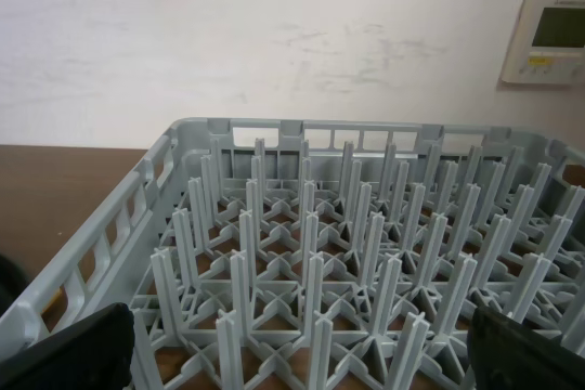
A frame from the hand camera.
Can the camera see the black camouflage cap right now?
No
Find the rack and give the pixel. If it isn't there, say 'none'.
column 313, row 270
